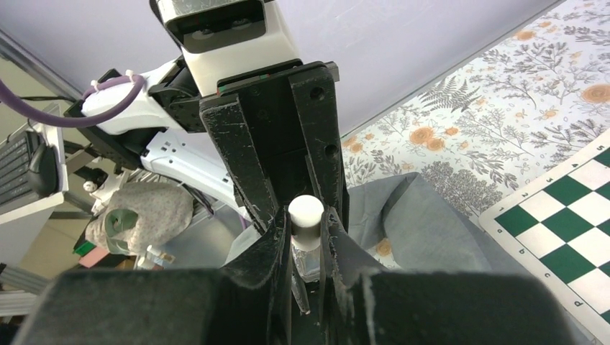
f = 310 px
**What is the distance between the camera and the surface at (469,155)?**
52.1 cm.

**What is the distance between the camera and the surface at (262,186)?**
17.2 cm.

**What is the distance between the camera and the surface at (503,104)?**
55.0 cm.

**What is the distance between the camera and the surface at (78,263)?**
215.1 cm.

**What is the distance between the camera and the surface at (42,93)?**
60.3 cm.

